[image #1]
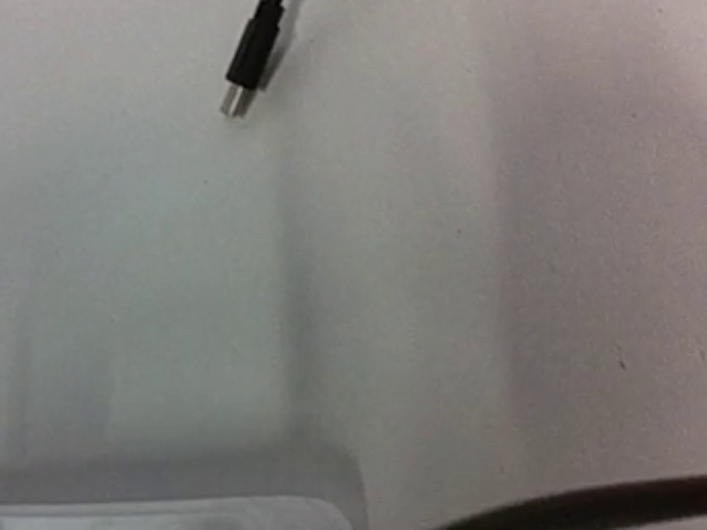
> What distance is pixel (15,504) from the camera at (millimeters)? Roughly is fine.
143 millimeters
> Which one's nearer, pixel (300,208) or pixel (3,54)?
pixel (300,208)
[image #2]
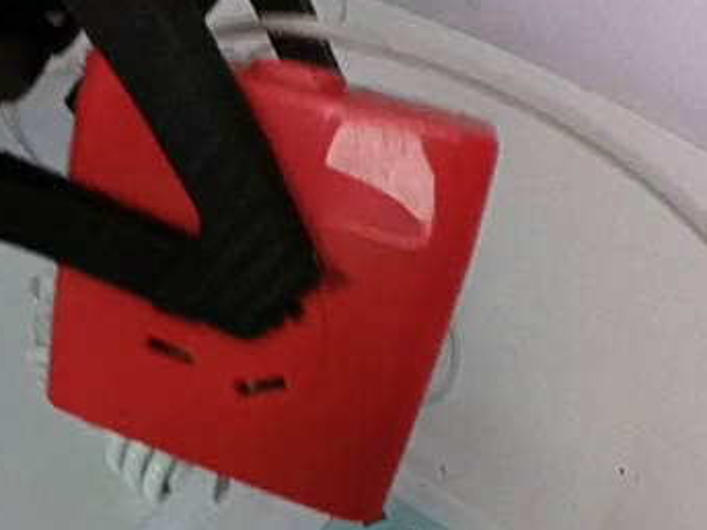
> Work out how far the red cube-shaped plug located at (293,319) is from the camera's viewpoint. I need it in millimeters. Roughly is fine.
93 millimeters
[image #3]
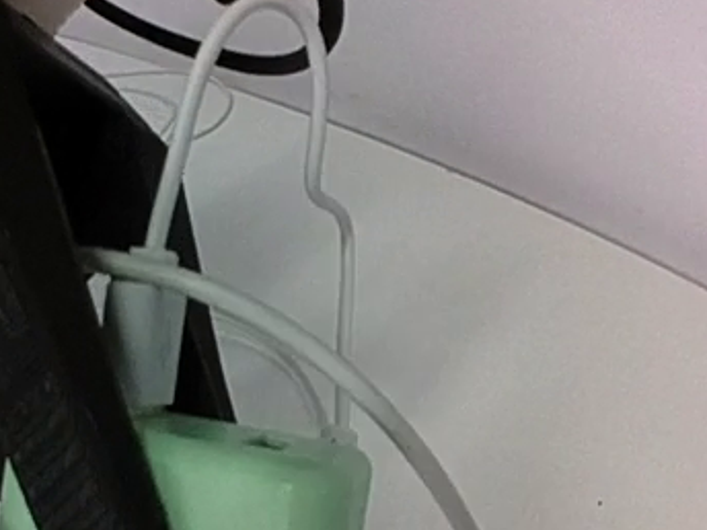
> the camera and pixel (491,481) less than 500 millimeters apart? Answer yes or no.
yes
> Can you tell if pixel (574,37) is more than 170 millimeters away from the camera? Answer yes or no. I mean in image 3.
yes
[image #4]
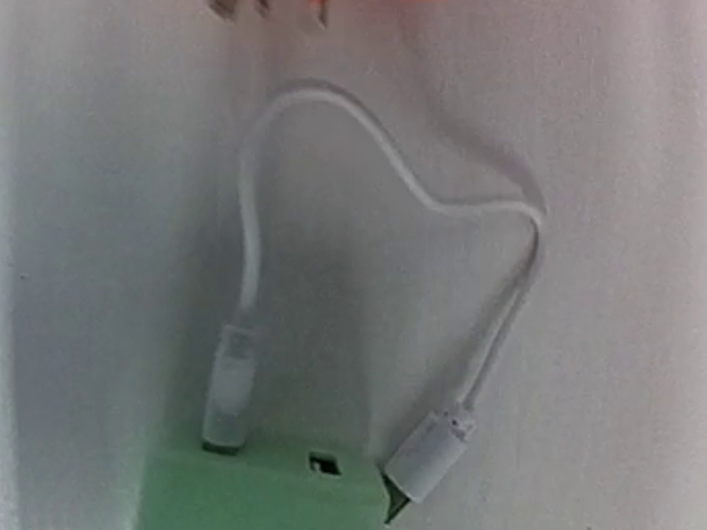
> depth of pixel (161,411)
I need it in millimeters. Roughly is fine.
126 millimeters
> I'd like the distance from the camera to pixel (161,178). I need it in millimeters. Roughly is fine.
124 millimeters
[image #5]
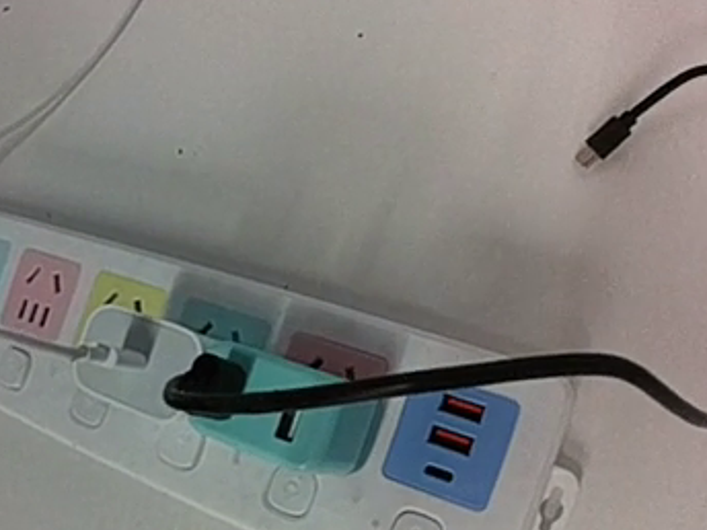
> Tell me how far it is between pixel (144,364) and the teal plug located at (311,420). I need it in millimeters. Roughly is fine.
53 millimeters
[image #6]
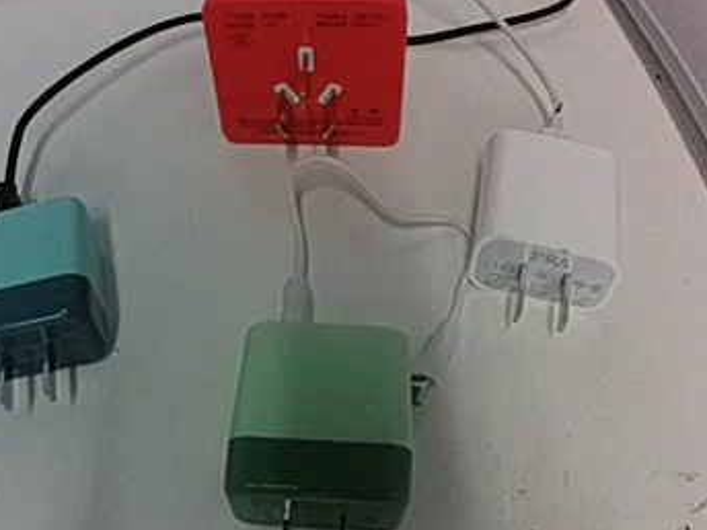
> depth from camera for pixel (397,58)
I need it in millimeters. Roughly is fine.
210 millimeters
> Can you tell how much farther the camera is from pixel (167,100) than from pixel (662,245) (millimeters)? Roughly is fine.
34 millimeters
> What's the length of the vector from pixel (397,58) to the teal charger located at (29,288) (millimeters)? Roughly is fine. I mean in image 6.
126 millimeters
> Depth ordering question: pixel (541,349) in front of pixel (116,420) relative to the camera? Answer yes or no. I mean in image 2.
no
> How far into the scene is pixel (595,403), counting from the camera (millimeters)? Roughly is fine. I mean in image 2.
273 millimeters
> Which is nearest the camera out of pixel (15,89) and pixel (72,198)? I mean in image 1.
pixel (72,198)
